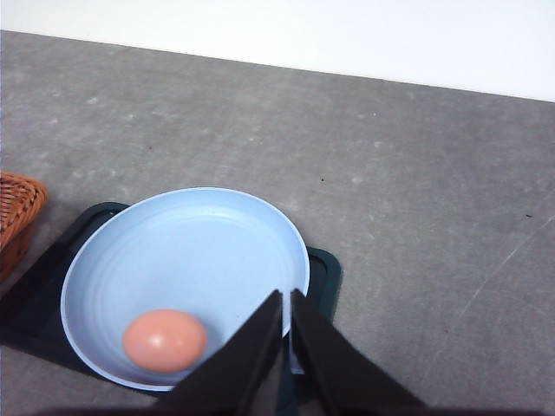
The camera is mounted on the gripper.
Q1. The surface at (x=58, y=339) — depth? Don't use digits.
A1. Thirty-one centimetres

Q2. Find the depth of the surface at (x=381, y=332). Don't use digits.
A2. Thirty-two centimetres

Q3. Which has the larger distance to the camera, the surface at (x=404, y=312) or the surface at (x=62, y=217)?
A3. The surface at (x=62, y=217)

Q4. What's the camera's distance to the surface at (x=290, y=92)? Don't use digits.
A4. Sixty-three centimetres

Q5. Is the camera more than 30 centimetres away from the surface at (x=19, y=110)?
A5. Yes

